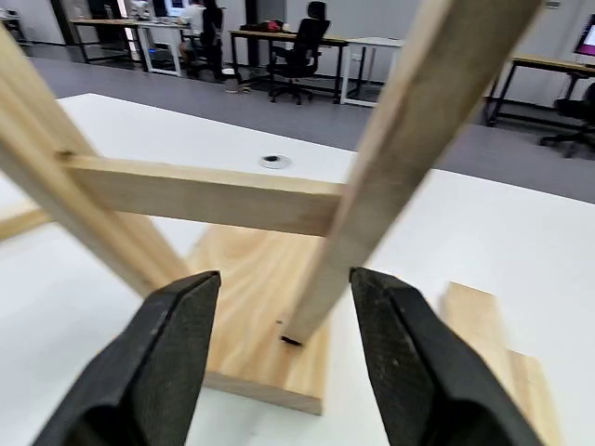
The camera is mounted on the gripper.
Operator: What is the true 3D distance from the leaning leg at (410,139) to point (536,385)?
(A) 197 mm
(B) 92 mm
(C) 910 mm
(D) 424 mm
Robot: A
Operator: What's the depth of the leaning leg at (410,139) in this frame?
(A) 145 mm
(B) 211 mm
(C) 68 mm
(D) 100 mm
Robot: C
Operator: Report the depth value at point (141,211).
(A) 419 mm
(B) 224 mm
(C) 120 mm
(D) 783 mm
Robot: C
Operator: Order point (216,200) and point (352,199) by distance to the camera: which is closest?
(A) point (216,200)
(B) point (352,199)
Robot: B
